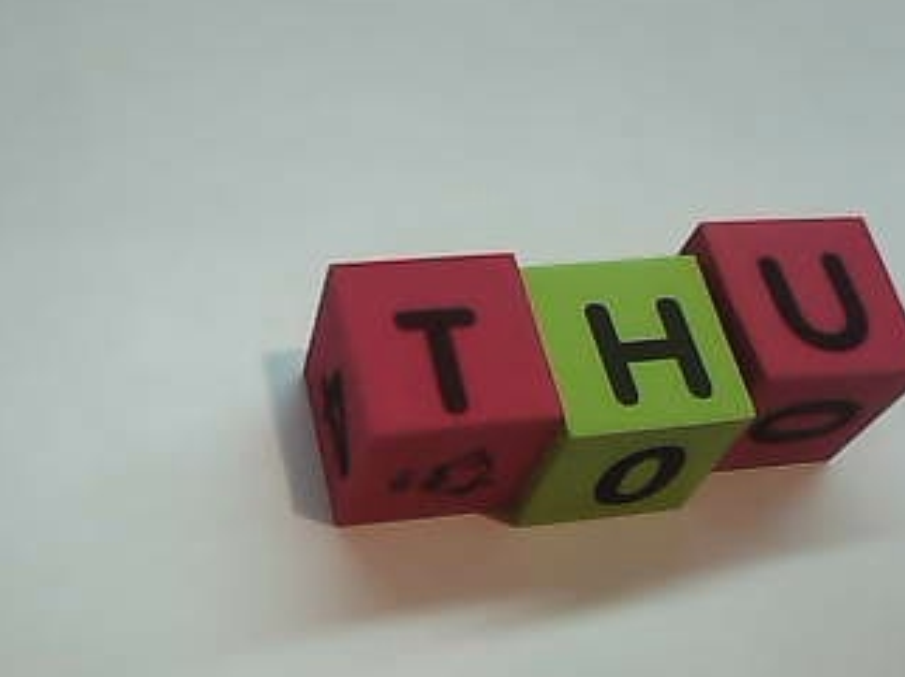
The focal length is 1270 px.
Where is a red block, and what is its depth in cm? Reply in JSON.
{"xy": [428, 375], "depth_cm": 30.9}
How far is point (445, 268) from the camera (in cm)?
32.6
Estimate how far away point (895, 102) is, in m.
0.456
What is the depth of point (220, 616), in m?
0.322
